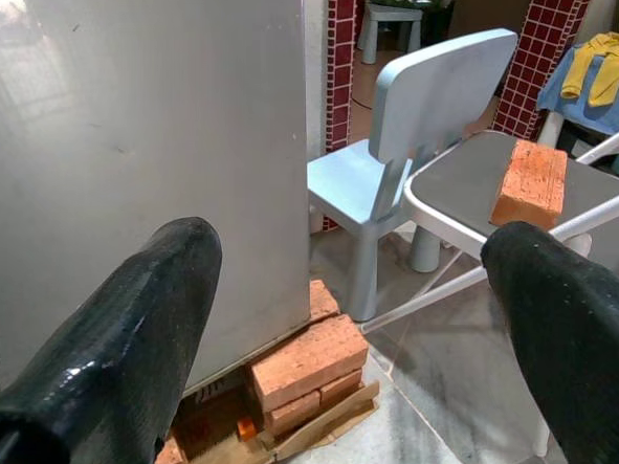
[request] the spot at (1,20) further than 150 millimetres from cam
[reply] Yes
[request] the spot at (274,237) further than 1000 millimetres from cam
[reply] No
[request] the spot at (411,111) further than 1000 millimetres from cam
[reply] No
